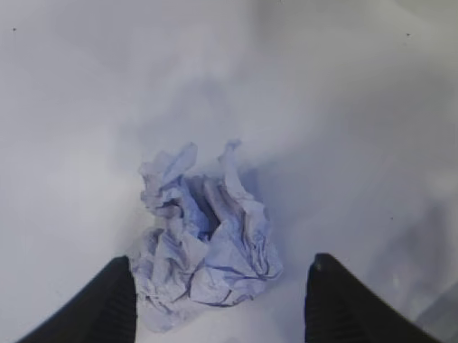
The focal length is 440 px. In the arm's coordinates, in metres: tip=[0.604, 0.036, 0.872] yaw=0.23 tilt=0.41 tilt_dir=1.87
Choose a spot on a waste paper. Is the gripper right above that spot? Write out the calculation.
Waste paper: at (202, 237)
Spot straight below the gripper: (218, 242)
Offset right in the picture ≈ -0.006 m
Offset up in the picture ≈ 0.001 m
Picture right, in the arm's axes = (cos(yaw), sin(yaw)) = (cos(0.23), sin(0.23)) = (0.974, 0.228)
Picture up, in the arm's axes = (-sin(yaw), cos(yaw)) = (-0.228, 0.974)
Move = offset right · picture right + offset up · picture up = -0.006 · (0.974, 0.228) + 0.001 · (-0.228, 0.974) = (-0.006, 0.000) m
Goal = tip + move = (0.604, 0.036) + (-0.006, 0.000) = (0.598, 0.036) m
Distance to move = √((-0.006)² + 0.000²) = 0.006 m
Lined up (within 0.02 m)? 0.006 < 0.02, so yes
